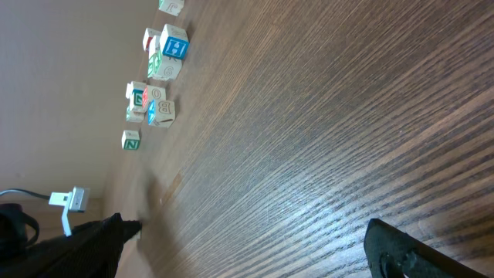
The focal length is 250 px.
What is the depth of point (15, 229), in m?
0.366
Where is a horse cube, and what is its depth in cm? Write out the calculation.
Pixel: (160, 113)
Edge pixels: (161, 100), (161, 127)
Size in the image = 127 - 100 = 27 px
True size ≈ 3.9 cm
Distance = focal length * true size / size in the image = 250 * 3.9 / 27 = 36.1 cm
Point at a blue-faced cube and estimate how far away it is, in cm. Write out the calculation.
Pixel: (174, 39)
Edge pixels: (169, 56), (178, 28)
Size in the image = sqrt((178 - 169)^2 + (56 - 28)^2) = 29 px
True size ≈ 4.0 cm
Distance = focal length * true size / size in the image = 250 * 4.0 / 29 = 34.5 cm
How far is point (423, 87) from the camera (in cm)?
10.7
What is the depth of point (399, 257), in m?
0.075
